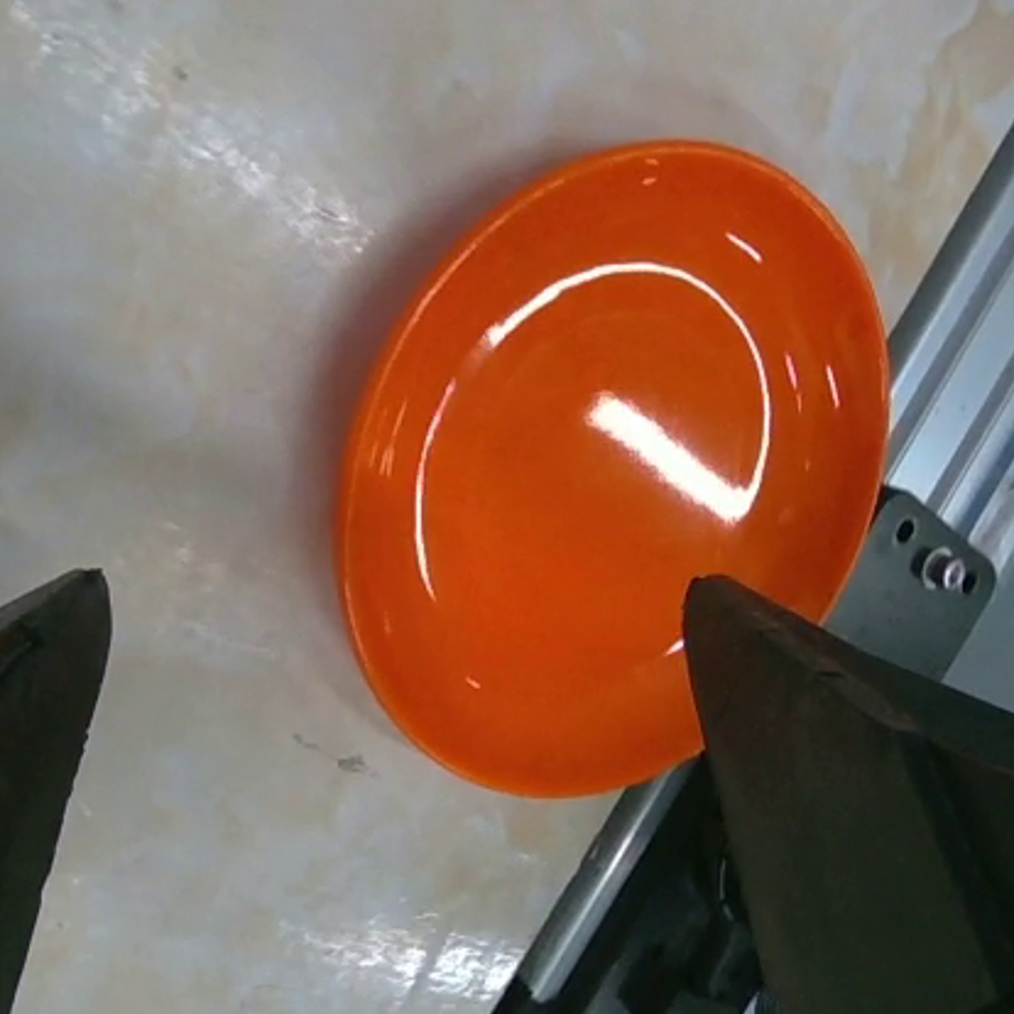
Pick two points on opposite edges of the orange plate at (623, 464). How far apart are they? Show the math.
Physical size ~ 14.8 cm
Edge pixels: (382, 709), (836, 221)
Apparent size = sqrt((836 - 382)**2 + (709 - 221)**2) = 667 px
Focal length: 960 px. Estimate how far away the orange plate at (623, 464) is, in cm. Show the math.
Distance from the camera = focal length * physical size / apparent size = 960 * 14.8 / 667 = 21.3 cm
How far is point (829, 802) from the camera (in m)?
0.101
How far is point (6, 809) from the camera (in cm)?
11.2
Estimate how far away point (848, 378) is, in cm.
23.8
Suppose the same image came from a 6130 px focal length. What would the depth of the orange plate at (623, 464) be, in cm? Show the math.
Distance from the camera = focal length * physical size / apparent size = 6130 * 14.8 / 667 = 136.0 cm
